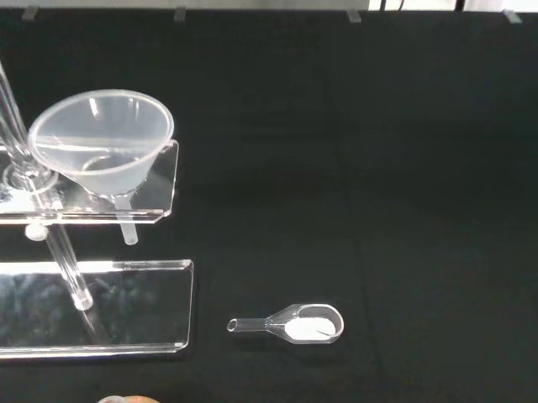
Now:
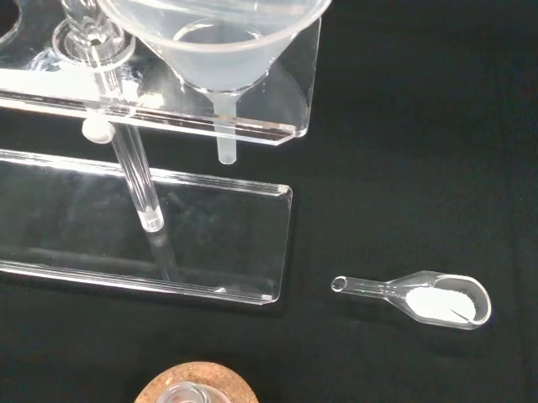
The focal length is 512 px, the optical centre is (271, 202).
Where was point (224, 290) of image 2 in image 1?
[144, 345]
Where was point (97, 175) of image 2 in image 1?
[38, 273]
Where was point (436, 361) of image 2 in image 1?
[309, 370]
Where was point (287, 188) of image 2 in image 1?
[189, 261]
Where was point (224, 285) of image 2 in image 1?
[144, 341]
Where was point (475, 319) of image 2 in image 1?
[334, 334]
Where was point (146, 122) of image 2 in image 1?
[69, 220]
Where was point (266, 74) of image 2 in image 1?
[145, 180]
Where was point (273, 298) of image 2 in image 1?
[183, 344]
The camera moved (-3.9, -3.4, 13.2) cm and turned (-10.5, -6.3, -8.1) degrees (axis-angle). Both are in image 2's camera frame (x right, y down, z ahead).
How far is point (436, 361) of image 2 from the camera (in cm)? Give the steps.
In image 1: (309, 370)
Lens distortion: small
With the camera's turn undone = (309, 370) rotated by (10.5, 6.3, 8.1) degrees = (346, 280)
Parallax in x = 346 - 436 = -90 px
Pixels from centre = 346 - 271 = 75 px
Depth = (focal length × move right - pixels from centre × move ahead) / parallax = (512 × (-3.9) - 75 × 13.2) / (-90) = (-1996.8 - 990) / (-90) = -2986.8 / (-90) = 33.2 cm
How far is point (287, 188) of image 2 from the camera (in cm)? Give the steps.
In image 1: (189, 261)
Lens distortion: small
With the camera's turn undone = (189, 261) rotated by (10.5, 6.3, 8.1) degrees = (245, 159)
Parallax in x = 245 - 287 = -42 px
Pixels from centre = 245 - 271 = -26 px
Depth = (focal length × move right - pixels from centre × move ahead) / parallax = (512 × (-3.9) - (-26) × 13.2) / (-42) = (-1996.8 - (-343.2)) / (-42) = -1653.6 / (-42) = 39.4 cm
